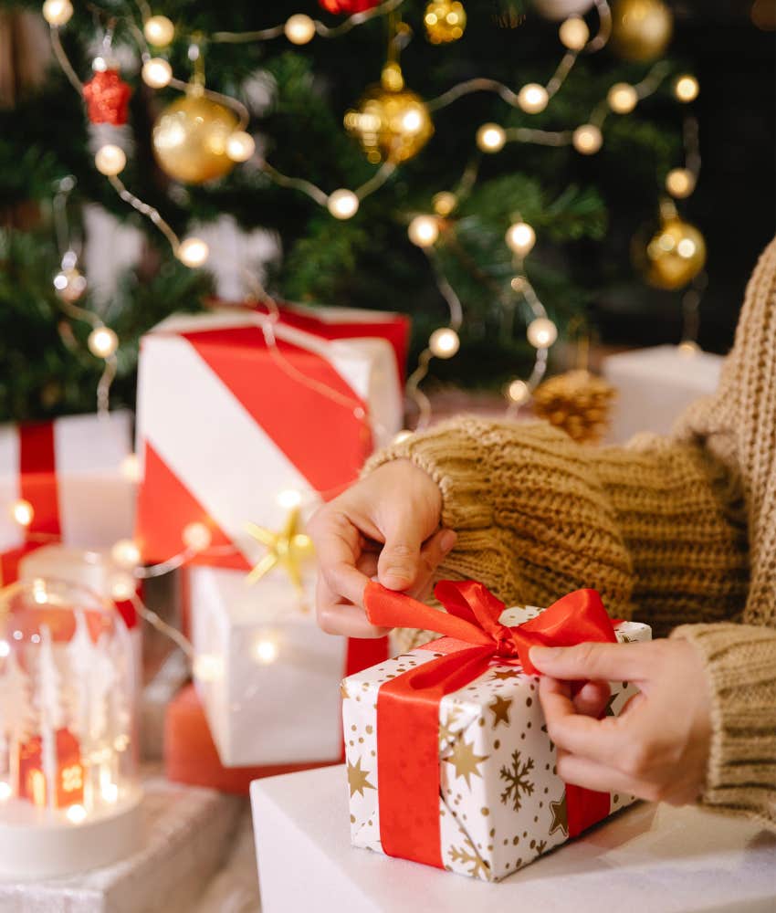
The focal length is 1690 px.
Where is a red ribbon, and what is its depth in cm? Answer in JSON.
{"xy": [449, 676], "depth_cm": 100.3}
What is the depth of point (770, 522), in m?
1.152
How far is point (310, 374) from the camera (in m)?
1.479
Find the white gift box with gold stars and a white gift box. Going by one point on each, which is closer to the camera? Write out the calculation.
White gift box with gold stars: pixel (476, 760), depth ≈ 97.1 cm
White gift box: pixel (264, 671), depth ≈ 143.4 cm
Compare the depths: 97.1 < 143.4
Answer: white gift box with gold stars
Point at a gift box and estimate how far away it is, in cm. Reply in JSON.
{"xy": [468, 735], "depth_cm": 97.3}
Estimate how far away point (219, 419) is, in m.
1.503
